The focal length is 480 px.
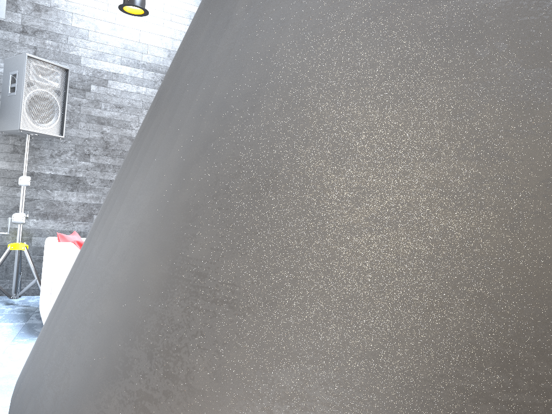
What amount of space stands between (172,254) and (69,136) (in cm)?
532

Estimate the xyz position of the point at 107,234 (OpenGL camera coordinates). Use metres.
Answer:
(-0.11, -0.02, -0.32)

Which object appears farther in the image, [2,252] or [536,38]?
[2,252]

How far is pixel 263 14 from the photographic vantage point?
280 millimetres

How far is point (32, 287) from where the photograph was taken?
4.93 m

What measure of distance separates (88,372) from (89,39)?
555 cm

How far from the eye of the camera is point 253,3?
11.7 inches

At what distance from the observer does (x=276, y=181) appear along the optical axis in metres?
0.21

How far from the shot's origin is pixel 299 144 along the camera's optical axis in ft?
0.70

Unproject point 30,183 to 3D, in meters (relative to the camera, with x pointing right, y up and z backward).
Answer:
(-2.51, 0.23, -4.89)

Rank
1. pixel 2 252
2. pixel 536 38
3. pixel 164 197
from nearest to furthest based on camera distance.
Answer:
pixel 536 38 → pixel 164 197 → pixel 2 252

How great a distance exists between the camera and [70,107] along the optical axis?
5045 millimetres

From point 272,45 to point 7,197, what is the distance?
5.27 metres

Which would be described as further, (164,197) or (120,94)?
(120,94)

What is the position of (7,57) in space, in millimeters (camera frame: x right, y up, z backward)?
(-2670, 1476, -4750)

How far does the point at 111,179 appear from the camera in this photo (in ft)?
17.3

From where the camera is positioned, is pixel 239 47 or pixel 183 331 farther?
pixel 239 47

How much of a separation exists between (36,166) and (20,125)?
2.57ft

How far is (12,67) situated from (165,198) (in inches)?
192

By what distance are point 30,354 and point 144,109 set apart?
210 inches

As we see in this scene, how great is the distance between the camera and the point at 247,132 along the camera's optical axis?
9.5 inches

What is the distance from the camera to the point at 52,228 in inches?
197

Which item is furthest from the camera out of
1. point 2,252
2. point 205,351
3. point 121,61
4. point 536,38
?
point 121,61
